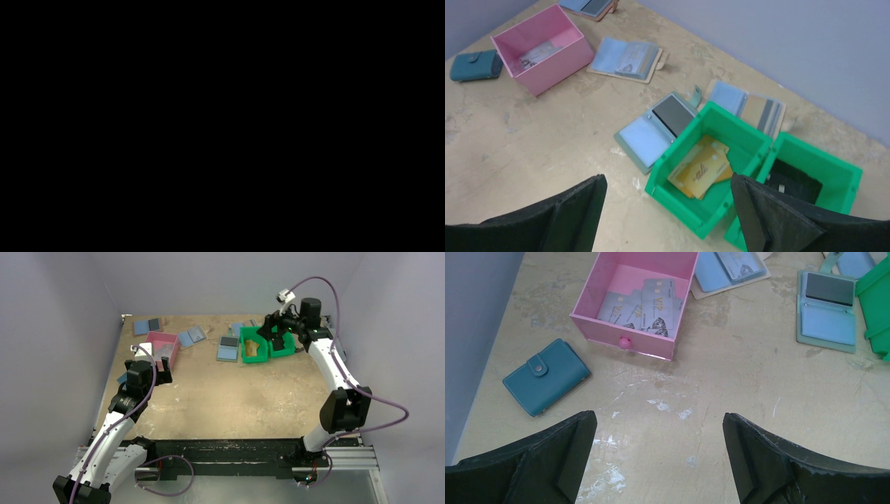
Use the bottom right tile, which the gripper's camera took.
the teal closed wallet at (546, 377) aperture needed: 7.6 centimetres
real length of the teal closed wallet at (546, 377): 10.7 centimetres
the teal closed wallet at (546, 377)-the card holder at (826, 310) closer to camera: the teal closed wallet
